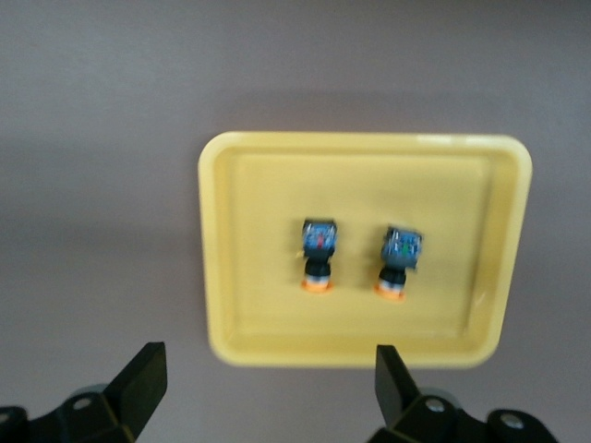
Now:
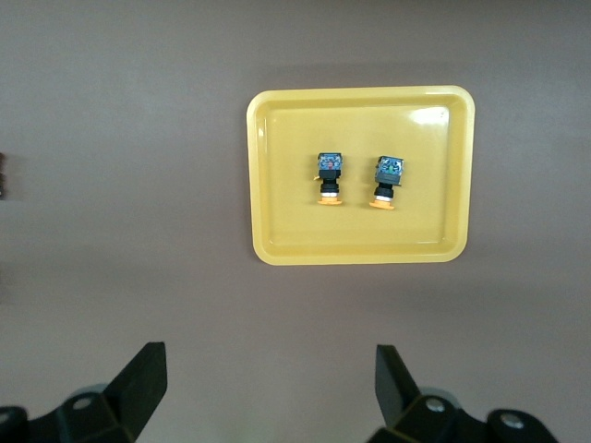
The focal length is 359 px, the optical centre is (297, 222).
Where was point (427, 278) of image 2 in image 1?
[440, 378]
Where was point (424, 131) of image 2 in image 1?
[453, 192]
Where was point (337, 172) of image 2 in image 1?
[329, 250]
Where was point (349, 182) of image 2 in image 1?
[345, 256]
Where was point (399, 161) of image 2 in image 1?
[417, 237]
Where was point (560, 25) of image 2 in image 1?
out of view
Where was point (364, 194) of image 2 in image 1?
[365, 272]
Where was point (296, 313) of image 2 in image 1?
[268, 416]
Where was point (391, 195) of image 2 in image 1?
[402, 281]
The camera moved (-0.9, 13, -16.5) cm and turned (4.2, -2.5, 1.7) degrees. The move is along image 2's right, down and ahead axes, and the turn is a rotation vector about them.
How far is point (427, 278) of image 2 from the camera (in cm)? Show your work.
Match in image 1: (440, 378)
Lens distortion: small
Without the rotation = (440, 378) rotated by (-4.2, 2.5, -1.7) degrees = (469, 409)
Parallax in y = 409 − 278 = 131 px
Pixels from centre = 409 − 222 = 187 px
Depth = (focal length × move down − pixels from centre × move ahead) / parallax = (359 × 13 − 187 × (-16.5)) / 131 = (4667 − (-3085.5)) / 131 = 7752.5 / 131 = 59.2 cm
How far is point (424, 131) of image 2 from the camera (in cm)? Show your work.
Match in image 1: (453, 192)
Lens distortion: small
Without the rotation = (453, 192) rotated by (-4.2, 2.5, -1.7) degrees = (471, 213)
Parallax in y = 213 − 131 = 82 px
Pixels from centre = 213 − 222 = -9 px
Depth = (focal length × move down − pixels from centre × move ahead) / parallax = (359 × 13 − (-9) × (-16.5)) / 82 = (4667 − 148.5) / 82 = 4518.5 / 82 = 55.1 cm
